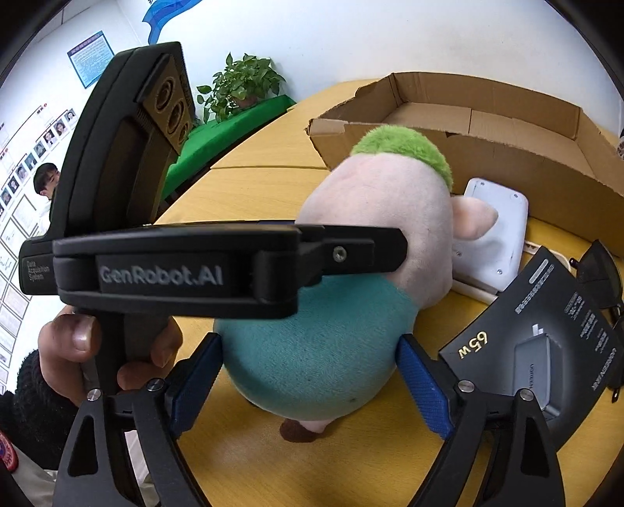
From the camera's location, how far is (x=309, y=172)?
33.8 centimetres

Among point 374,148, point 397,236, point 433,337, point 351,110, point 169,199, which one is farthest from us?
point 169,199

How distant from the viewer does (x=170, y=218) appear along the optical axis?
1.470 ft

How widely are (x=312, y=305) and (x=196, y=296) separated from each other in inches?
2.15

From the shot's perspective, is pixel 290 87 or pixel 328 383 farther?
pixel 290 87

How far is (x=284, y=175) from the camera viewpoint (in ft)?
1.185

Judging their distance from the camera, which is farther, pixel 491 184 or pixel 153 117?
pixel 491 184

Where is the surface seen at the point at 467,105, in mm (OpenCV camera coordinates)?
(323, -334, 321)

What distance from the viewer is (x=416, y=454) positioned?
102mm

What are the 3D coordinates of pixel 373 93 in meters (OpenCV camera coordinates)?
(0.118, -0.316, 0.334)

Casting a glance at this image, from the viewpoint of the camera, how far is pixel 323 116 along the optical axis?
28.1cm

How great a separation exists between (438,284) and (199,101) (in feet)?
5.191

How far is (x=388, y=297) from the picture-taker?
0.102 metres

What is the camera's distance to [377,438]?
0.119 metres

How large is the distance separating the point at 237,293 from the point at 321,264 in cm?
3.3

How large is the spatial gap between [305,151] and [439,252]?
361 millimetres

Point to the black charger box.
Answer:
(546, 343)

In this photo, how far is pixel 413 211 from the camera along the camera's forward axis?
10.1 cm
